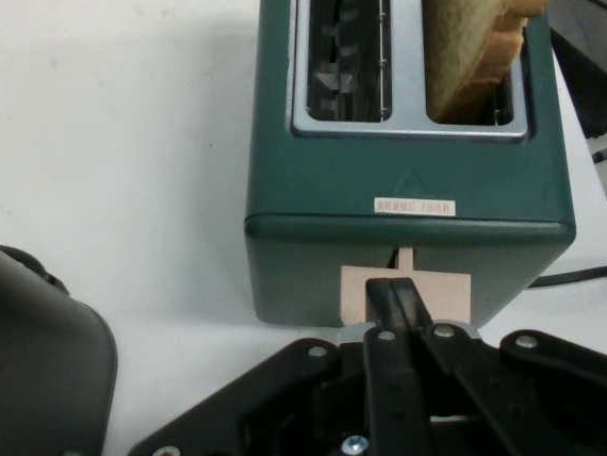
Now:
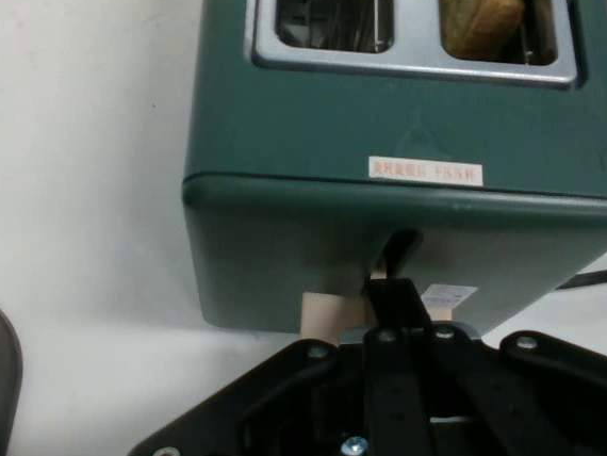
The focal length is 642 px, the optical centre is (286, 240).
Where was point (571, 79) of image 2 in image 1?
[522, 134]
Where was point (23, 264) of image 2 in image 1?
[114, 278]
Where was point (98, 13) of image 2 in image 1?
[164, 69]
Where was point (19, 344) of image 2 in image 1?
[114, 341]
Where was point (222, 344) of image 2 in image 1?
[272, 339]
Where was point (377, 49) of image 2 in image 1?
[382, 115]
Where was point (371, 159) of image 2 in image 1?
[375, 199]
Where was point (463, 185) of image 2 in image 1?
[441, 216]
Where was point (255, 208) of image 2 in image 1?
[295, 236]
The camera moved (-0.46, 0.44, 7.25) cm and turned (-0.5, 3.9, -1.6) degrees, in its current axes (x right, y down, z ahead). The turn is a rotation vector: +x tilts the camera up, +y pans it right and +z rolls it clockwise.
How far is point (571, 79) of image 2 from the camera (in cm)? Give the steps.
Same point in image 1: (522, 134)
Lens distortion: small
With the camera's turn undone = (522, 134) rotated by (0.5, -3.9, 1.6) degrees = (477, 137)
Shift in x = 477 - 571 = -94 px
Pixels from centre = 477 - 286 = 191 px
Depth = (focal length * move right - pixels from centre * move ahead) / shift = (642 * (-0.46) - 191 * 7.25) / (-94) = (-295.32 - 1384.75) / (-94) = -1680.07 / (-94) = 17.9 cm
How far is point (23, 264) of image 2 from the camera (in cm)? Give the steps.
Same point in image 1: (114, 278)
Lens distortion: small
With the camera's turn undone = (114, 278) rotated by (0.5, -3.9, 1.6) degrees = (65, 268)
Shift in x = 65 - 23 = 42 px
Pixels from centre = 65 - 286 = -221 px
Depth = (focal length * move right - pixels from centre * move ahead) / shift = (642 * (-0.46) - (-221) * 7.25) / 42 = (-295.32 - (-1602.25)) / 42 = 1306.93 / 42 = 31.1 cm
